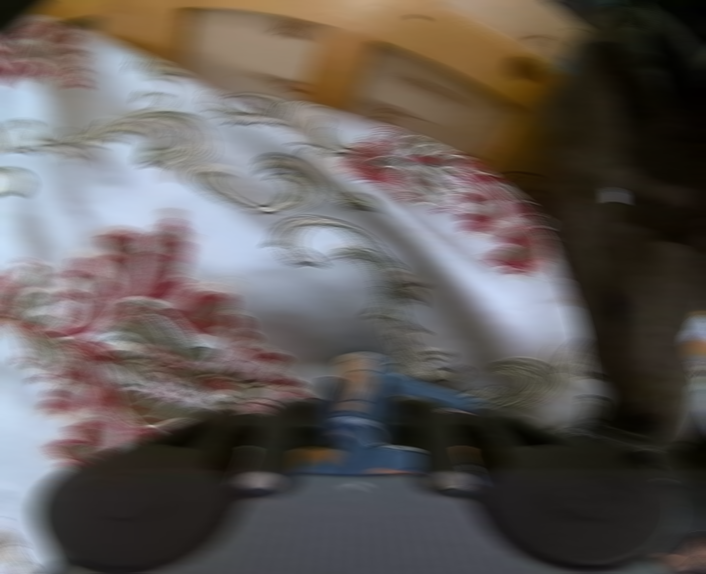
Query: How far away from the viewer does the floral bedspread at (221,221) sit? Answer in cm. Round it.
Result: 15
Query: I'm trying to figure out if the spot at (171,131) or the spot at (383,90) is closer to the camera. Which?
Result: spot at (171,131)
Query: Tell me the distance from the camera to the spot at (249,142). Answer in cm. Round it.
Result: 17
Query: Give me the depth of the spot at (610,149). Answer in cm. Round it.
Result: 17
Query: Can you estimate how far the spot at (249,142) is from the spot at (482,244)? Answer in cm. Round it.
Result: 15
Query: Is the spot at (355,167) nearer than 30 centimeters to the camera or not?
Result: Yes
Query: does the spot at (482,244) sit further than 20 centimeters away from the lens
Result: No
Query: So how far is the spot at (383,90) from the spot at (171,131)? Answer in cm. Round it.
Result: 20
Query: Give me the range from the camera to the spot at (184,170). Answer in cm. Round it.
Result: 16
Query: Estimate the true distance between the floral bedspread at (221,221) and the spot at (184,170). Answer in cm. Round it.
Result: 5
